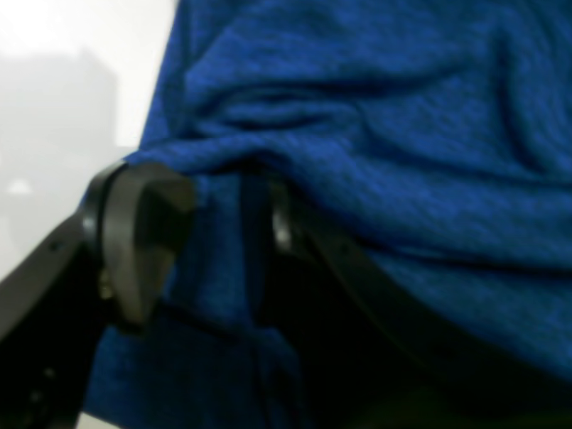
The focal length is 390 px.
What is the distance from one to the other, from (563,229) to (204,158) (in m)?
0.109

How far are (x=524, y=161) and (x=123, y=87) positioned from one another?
12.2 centimetres

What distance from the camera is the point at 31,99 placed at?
0.357ft

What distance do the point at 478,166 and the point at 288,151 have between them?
0.187ft

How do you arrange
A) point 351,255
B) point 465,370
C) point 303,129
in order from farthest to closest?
point 303,129
point 351,255
point 465,370

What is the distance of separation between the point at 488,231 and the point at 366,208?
0.037 meters

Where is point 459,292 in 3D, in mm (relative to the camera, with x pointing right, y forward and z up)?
(52, 132, -24)

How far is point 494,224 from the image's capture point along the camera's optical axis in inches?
4.94

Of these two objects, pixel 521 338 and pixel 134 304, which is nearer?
pixel 134 304

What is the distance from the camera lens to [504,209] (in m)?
0.126

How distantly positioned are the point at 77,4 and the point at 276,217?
87 mm

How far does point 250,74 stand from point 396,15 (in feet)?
0.138

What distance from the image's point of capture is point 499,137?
0.125 meters

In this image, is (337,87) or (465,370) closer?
(465,370)

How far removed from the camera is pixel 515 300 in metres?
0.134

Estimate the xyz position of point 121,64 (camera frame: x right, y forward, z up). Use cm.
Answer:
(-5.0, 11.2, 4.6)

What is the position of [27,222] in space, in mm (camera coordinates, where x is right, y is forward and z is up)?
(-88, 119, -3)

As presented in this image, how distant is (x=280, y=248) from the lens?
86mm

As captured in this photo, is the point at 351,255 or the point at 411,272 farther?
the point at 411,272

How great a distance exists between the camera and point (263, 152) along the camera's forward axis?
0.363ft

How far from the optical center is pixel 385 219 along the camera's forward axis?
0.391ft

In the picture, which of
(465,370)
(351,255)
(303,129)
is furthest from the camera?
(303,129)

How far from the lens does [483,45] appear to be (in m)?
0.117
